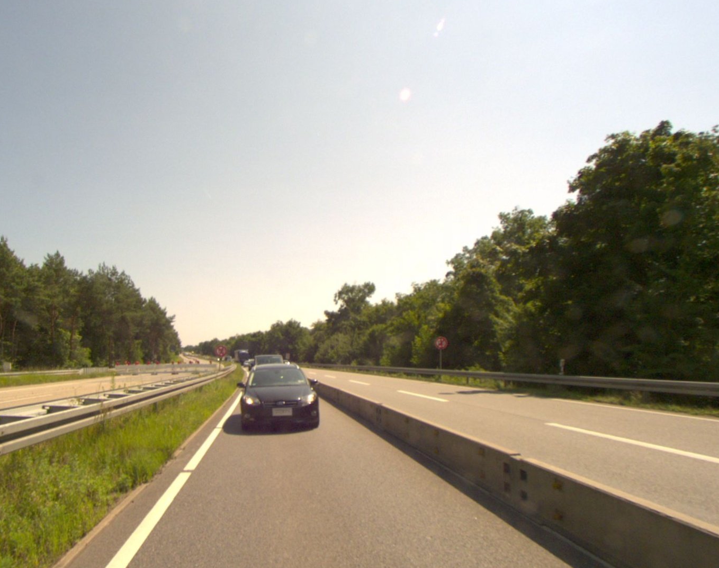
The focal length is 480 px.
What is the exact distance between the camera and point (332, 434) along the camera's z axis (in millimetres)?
10301

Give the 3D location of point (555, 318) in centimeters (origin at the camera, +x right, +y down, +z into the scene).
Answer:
(947, 196, 2651)

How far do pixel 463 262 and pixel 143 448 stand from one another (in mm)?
50677

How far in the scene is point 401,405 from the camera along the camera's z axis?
54.1 ft

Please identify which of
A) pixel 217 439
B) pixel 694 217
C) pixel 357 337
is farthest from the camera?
pixel 357 337

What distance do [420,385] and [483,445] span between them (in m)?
18.6

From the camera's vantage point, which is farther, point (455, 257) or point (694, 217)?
point (455, 257)

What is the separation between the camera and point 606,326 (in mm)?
24110

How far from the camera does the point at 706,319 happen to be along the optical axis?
67.4 feet

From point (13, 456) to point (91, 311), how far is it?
6071 cm

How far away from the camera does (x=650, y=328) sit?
67.3 feet

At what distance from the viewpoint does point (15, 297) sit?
139 ft

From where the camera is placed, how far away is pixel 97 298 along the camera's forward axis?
55.0m

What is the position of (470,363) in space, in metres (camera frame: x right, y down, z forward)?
(8.66, 6.62, 40.99)

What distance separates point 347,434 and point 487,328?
32176mm

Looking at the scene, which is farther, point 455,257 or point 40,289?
point 455,257

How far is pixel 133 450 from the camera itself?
22.7 ft

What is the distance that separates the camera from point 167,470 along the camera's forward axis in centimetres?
672

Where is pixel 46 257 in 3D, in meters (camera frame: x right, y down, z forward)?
(-38.49, -3.64, 54.53)

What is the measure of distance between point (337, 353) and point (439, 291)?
69.3ft

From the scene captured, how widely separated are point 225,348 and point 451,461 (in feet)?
82.9

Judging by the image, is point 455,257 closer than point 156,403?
No

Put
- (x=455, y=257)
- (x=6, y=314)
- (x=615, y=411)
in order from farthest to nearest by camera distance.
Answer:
(x=455, y=257) > (x=6, y=314) > (x=615, y=411)
